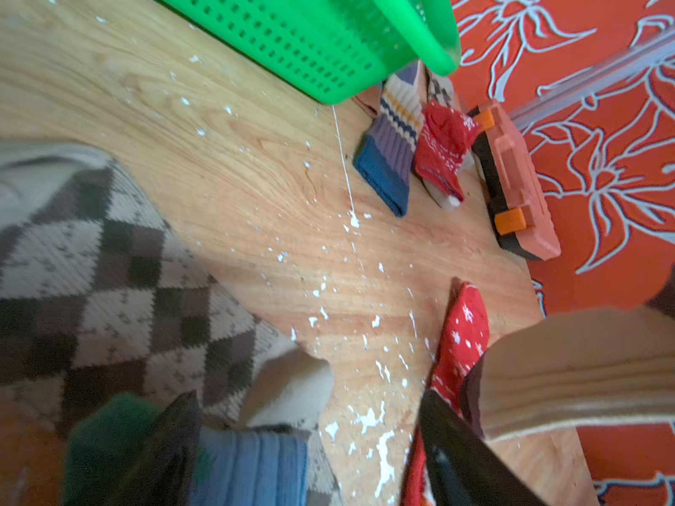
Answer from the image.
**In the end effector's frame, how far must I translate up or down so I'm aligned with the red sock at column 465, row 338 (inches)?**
Down: 4.6 inches

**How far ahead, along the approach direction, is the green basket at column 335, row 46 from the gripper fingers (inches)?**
5.9 inches

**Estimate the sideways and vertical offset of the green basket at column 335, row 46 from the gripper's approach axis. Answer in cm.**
Right: 1.9 centimeters; up: 11.2 centimeters

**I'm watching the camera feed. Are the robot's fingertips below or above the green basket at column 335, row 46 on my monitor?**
Below

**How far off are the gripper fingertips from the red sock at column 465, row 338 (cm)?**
24.7 centimeters

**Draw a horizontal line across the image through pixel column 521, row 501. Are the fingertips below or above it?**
Above

